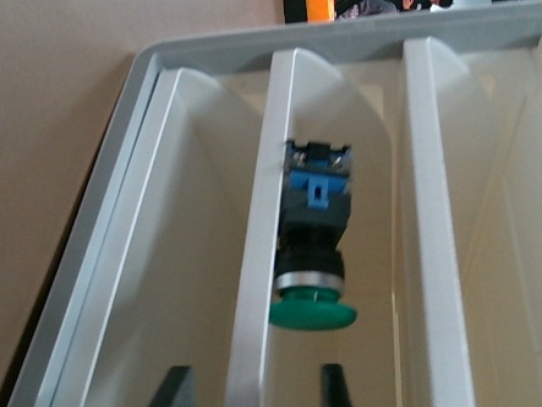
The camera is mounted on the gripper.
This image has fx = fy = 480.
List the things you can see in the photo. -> green push button switch, divided bin, brown surface, two dark gripper tips, partly visible items at the top edge
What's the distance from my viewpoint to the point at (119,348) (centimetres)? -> That's 19.8 cm.
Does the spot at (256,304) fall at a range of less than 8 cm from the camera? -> no
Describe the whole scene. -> A pale bin with a grey rim is split into long compartments by upright dividers, and a push button switch with a green cap sits in one of them. Two dark gripper tips show at the bottom edge. A plain brown surface lies to the left, and some orange and dark items are partly visible at the top.
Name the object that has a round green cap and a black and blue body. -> a push button switch
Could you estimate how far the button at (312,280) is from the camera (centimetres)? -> 18.1 cm.
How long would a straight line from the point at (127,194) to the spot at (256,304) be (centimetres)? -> I'd say 8.6 cm.
